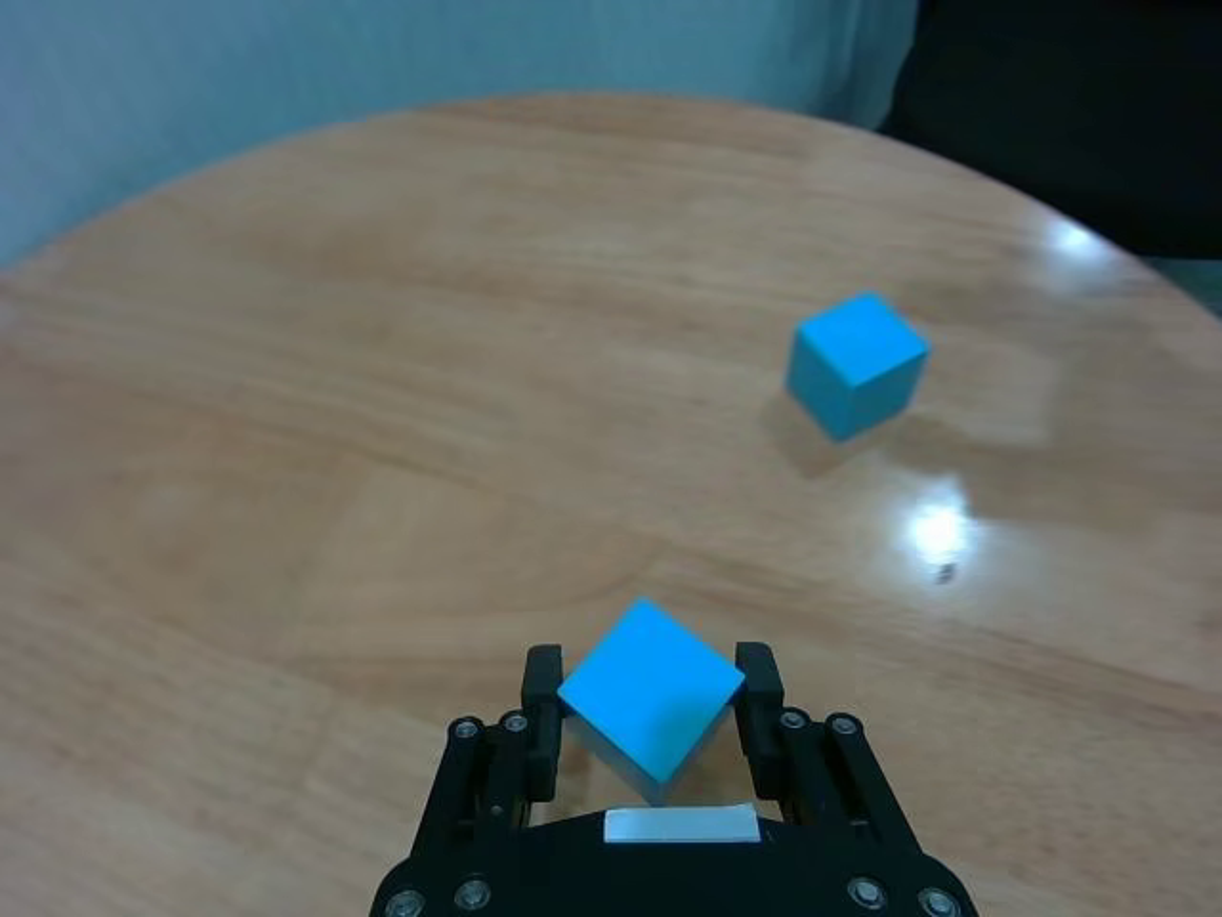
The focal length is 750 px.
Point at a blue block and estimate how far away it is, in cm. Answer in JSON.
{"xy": [854, 358], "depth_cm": 22.9}
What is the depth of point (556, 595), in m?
0.230
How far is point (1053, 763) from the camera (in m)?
0.190
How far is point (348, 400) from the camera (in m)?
0.280
